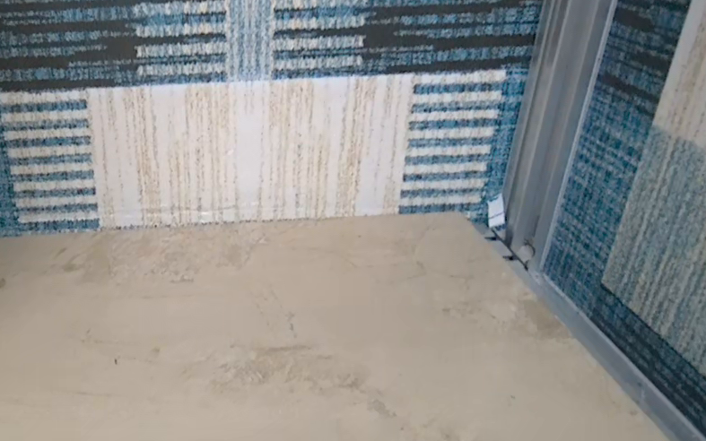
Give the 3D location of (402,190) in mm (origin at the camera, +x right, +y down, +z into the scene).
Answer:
(35, -22, 538)

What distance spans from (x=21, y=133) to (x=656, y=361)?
468mm

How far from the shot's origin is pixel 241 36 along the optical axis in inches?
17.96

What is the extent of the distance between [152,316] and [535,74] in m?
0.33

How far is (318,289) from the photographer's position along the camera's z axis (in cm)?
41.9

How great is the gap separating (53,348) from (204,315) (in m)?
0.10

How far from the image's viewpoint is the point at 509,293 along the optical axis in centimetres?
44.0

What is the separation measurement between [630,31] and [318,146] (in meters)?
0.21

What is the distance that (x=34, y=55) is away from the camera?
41.6cm

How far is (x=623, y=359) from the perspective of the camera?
46.8cm

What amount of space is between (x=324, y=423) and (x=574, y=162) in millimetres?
307

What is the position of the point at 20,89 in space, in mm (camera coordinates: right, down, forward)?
(-251, -96, 421)

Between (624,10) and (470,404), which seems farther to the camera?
(624,10)

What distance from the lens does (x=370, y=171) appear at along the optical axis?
1.720ft

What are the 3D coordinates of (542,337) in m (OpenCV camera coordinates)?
(0.106, 0.067, 0.402)

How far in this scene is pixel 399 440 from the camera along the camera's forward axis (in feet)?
1.02

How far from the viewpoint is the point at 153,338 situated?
0.35 meters

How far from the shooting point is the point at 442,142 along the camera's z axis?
1.741ft

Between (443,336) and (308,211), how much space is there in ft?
0.58

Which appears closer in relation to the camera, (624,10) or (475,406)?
(475,406)
